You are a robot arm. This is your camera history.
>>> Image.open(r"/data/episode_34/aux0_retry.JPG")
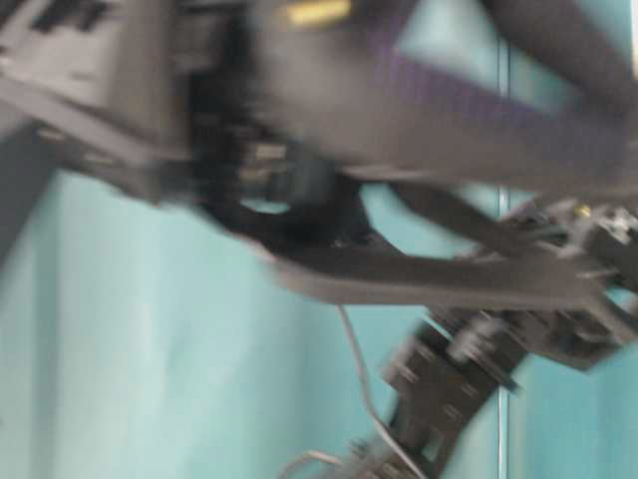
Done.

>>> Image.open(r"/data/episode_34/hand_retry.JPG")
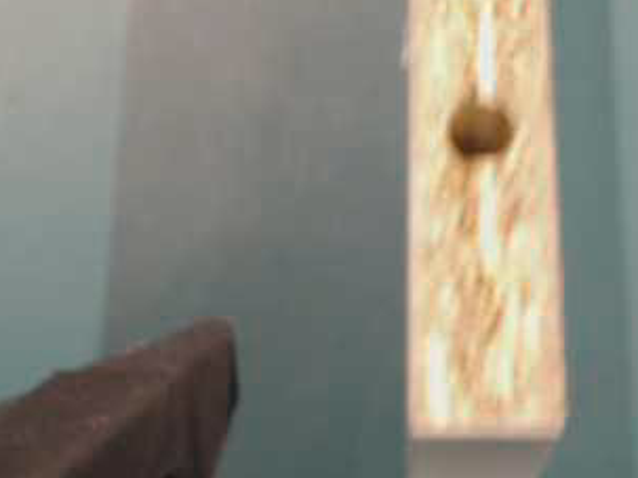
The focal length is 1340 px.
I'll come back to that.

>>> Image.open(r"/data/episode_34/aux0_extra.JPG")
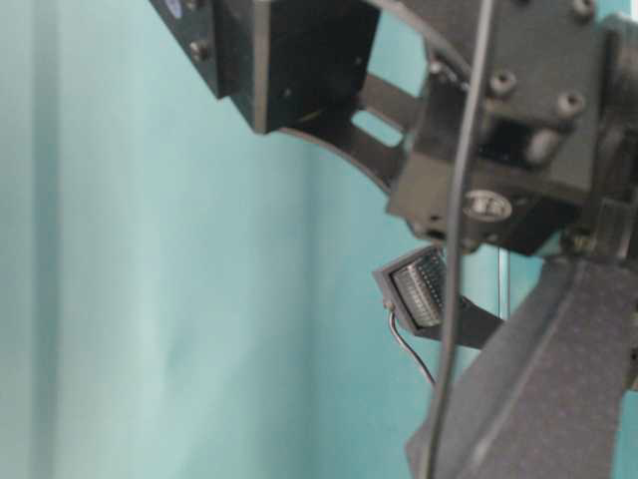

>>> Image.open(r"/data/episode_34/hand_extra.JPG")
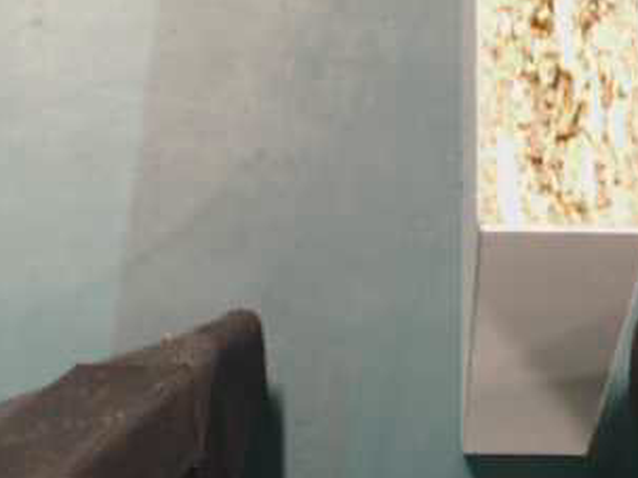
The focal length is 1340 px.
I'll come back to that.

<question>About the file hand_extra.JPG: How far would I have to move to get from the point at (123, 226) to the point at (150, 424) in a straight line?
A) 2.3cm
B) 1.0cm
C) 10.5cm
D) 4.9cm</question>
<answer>D) 4.9cm</answer>
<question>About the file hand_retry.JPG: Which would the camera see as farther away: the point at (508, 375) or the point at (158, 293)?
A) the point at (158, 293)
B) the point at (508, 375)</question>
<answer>A) the point at (158, 293)</answer>
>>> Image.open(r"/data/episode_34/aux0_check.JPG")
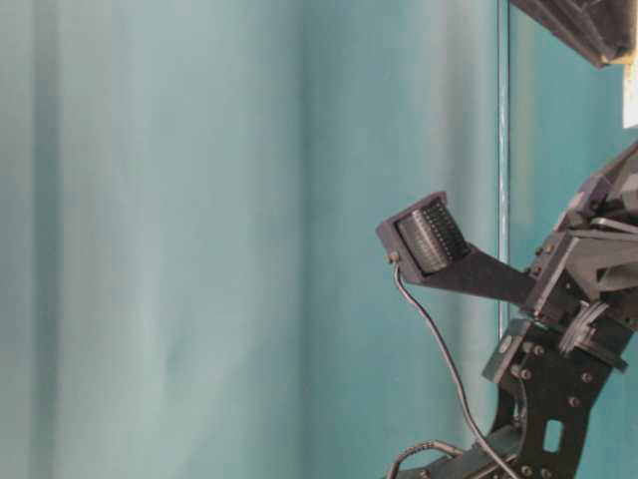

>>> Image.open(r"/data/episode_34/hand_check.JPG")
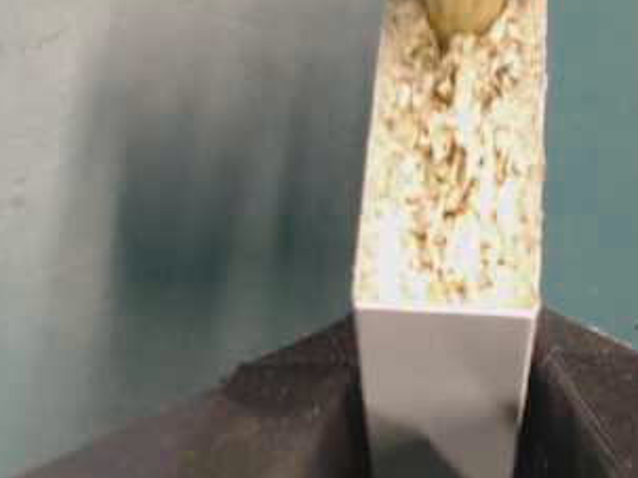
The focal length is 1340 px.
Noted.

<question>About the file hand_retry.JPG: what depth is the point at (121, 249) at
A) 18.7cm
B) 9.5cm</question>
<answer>A) 18.7cm</answer>
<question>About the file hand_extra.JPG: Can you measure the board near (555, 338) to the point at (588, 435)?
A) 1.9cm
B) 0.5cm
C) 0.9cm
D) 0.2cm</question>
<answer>A) 1.9cm</answer>
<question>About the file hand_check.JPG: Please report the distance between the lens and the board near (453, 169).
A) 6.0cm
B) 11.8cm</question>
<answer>B) 11.8cm</answer>
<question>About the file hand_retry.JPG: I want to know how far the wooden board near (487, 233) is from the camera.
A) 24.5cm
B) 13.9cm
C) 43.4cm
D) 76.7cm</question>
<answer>B) 13.9cm</answer>
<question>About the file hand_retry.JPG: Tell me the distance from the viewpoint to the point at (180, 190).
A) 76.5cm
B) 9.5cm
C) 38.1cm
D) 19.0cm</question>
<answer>D) 19.0cm</answer>
